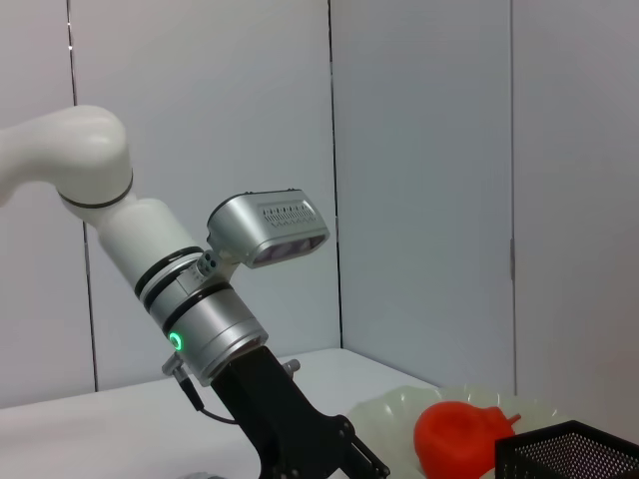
Query: Is the distance from the camera to pixel x=328, y=297 greater than the distance to pixel x=467, y=144? Answer in JSON.
Result: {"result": true}
Query: Is the distance from the camera to pixel x=539, y=157 greater than the distance to pixel x=37, y=365? Answer in JSON.
Result: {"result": false}
Query: Is the distance from the camera to pixel x=564, y=393 greater than the distance to pixel x=293, y=345? Answer in JSON.
Result: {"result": false}
Query: Along the viewing direction, how far away is pixel x=360, y=182? Use cm. Answer in JSON.
Result: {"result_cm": 96.0}
